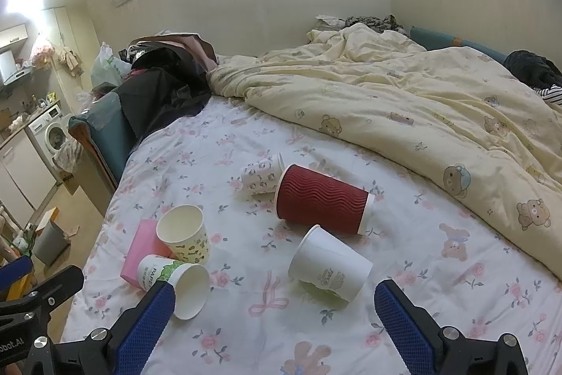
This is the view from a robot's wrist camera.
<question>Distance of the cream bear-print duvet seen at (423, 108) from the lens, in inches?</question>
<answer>Estimated at 17.3 in.</answer>
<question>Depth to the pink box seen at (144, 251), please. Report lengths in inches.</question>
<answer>Its depth is about 12.1 in.</answer>
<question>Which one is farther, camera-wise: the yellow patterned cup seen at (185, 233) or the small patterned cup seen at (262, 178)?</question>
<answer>The small patterned cup is further.</answer>
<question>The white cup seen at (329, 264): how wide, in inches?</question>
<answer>I'd say 2.2 in.</answer>
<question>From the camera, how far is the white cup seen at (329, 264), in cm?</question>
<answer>About 25.0 cm from the camera.</answer>
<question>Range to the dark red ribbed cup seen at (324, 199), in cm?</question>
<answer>I'd say 31.8 cm.</answer>
